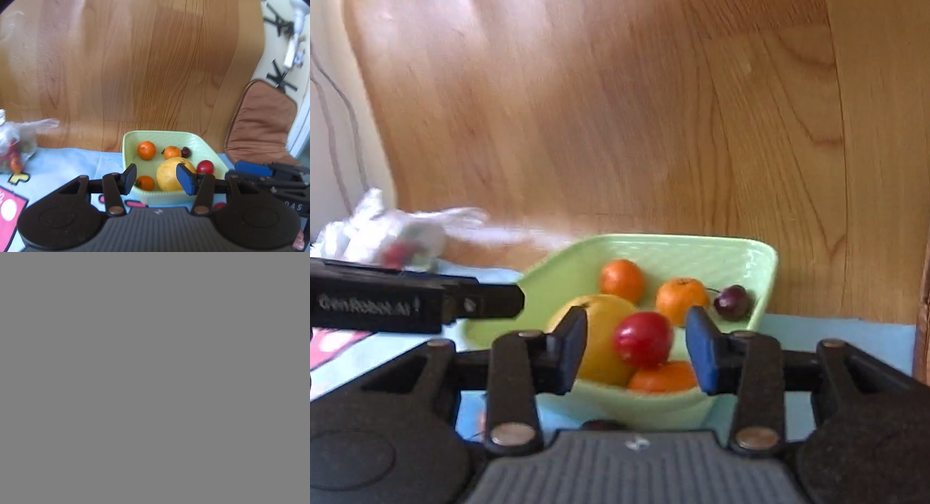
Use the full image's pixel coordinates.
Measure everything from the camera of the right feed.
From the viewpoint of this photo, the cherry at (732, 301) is 0.268 m away.
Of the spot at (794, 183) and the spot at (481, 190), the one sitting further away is the spot at (481, 190).
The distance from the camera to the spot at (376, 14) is 0.427 m.
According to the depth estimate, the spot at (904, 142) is 0.211 m from the camera.
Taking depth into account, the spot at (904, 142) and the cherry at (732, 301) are 0.157 m apart.
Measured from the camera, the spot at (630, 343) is 0.187 m away.
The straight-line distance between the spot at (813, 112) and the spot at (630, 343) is 0.185 m.
